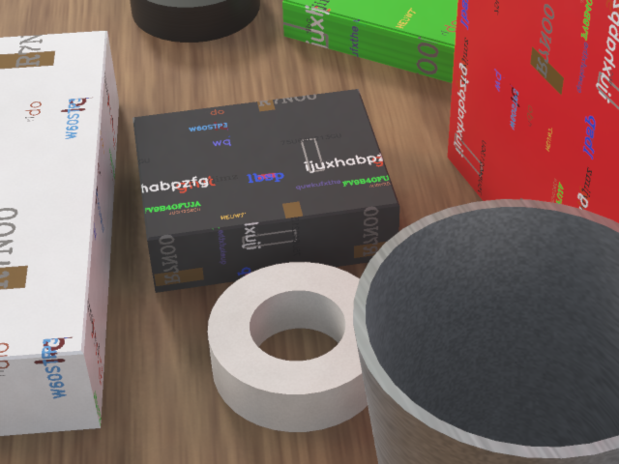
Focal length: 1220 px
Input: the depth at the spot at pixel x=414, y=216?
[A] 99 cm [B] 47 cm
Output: B
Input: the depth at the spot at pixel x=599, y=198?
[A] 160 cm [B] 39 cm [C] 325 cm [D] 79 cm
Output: B
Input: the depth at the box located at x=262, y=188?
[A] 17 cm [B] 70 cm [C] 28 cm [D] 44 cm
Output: D
